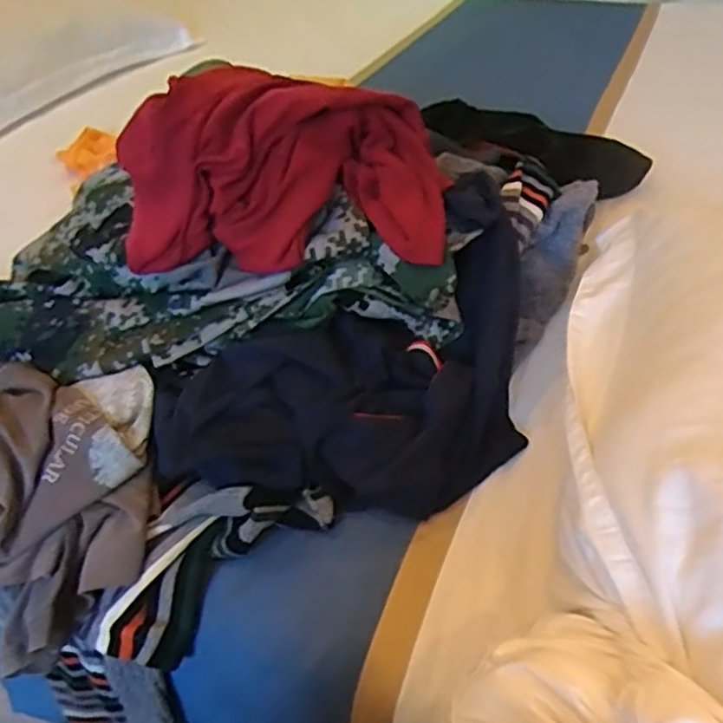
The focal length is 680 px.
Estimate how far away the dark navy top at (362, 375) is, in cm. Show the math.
Endpoints: (160, 478), (517, 241)
Physical size ≈ 36.1 cm
Apparent size = sqrt((517 - 160)^2 + (478 - 241)^2) = 429 px
Distance from the camera = focal length * physical size / apparent size = 680 * 36.1 / 429 = 57.2 cm
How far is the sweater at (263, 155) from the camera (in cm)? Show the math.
Endpoints: (118, 164), (437, 164)
Physical size ≈ 27.3 cm
Apparent size = 437 - 118 = 319 px
Distance from the camera = focal length * physical size / apparent size = 680 * 27.3 / 319 = 58.2 cm
